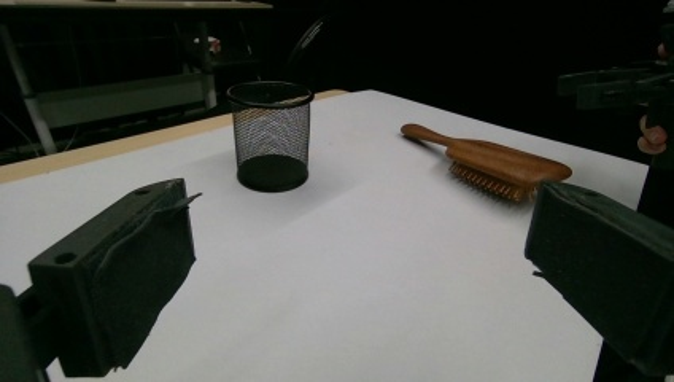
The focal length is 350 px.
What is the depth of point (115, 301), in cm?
6.5
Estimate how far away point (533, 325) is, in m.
0.25
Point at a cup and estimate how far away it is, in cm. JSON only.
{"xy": [271, 136], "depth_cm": 34.4}
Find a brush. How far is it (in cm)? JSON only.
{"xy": [491, 163], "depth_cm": 39.1}
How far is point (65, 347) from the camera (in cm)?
6.2
